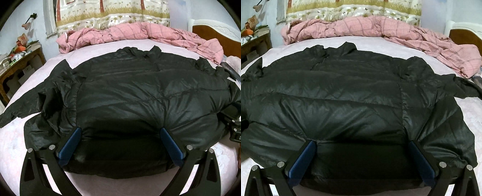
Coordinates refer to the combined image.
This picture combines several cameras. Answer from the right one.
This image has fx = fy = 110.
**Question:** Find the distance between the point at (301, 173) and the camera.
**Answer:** Approximately 0.064 m

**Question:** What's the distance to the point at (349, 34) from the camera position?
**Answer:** Approximately 0.805 m

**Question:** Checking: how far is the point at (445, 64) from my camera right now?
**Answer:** Approximately 0.471 m

